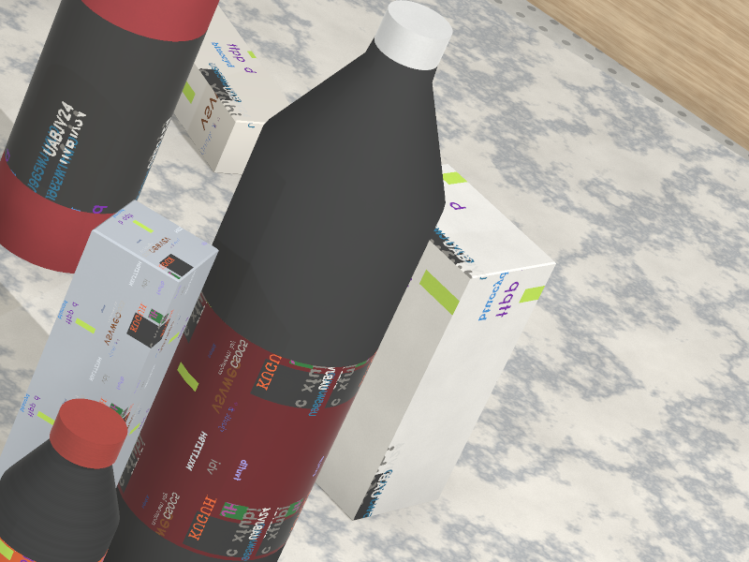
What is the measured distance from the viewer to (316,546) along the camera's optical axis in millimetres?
1514

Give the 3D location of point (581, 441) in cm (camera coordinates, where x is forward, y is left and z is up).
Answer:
(169.2, -11.5, -8.9)

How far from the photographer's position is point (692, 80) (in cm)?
417.3

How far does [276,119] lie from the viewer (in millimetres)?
1339

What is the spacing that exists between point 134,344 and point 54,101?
0.31m

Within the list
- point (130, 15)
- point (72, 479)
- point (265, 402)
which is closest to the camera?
point (72, 479)

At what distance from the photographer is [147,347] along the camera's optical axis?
130.3 cm

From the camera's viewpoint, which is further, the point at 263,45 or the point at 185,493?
the point at 263,45

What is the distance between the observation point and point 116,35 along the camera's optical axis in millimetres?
1555

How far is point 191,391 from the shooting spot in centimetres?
137.2

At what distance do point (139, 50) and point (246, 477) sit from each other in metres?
0.28

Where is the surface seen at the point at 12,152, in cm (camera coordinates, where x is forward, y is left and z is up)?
(161.6, 19.2, 6.8)

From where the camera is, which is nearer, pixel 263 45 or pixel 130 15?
pixel 130 15

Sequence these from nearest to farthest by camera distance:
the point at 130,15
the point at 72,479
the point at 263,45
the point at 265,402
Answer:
the point at 72,479 < the point at 265,402 < the point at 130,15 < the point at 263,45

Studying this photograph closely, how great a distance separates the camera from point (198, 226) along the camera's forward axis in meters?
1.72

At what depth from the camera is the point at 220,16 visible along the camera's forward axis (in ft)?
6.11

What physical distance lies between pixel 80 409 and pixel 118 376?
0.04 meters

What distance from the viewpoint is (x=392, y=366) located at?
1511 mm

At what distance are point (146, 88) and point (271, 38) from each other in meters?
0.38

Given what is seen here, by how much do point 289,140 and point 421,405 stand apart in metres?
0.24

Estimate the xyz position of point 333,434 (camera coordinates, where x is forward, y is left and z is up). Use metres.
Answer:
(1.396, 0.019, -0.070)

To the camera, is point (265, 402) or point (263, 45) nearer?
point (265, 402)

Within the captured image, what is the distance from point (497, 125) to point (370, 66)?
667 millimetres
